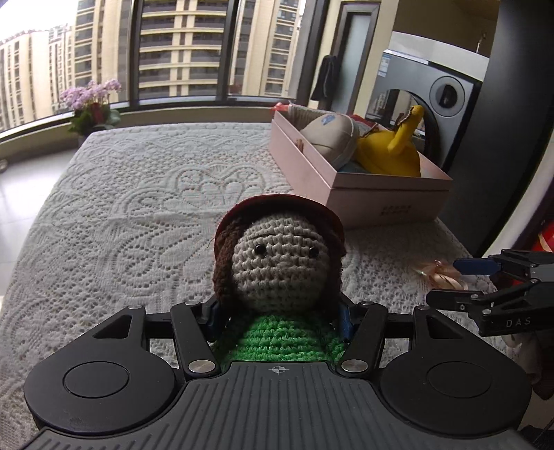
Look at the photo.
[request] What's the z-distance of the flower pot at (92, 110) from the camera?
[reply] Somewhere near 45.5 inches.
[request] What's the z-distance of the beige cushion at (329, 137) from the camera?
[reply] Somewhere near 11.1 inches.
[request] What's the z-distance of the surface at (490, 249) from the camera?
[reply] Somewhere near 30.1 inches.
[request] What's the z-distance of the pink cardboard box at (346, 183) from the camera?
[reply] Somewhere near 9.2 inches.
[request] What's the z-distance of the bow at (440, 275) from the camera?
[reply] Somewhere near 8.9 inches.
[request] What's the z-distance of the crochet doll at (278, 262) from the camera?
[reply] Somewhere near 4.3 inches.
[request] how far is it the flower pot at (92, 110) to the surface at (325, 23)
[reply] Around 69.8 inches.
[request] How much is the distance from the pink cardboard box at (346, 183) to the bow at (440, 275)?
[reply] Around 5.4 inches.
